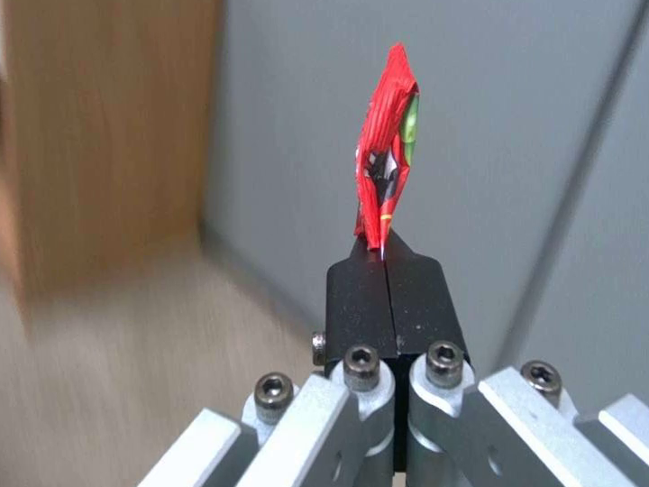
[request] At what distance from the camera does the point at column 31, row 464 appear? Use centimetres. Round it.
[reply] 51 centimetres
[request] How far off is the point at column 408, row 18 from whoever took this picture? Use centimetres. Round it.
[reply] 53 centimetres
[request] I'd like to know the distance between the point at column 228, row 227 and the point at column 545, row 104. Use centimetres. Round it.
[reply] 54 centimetres
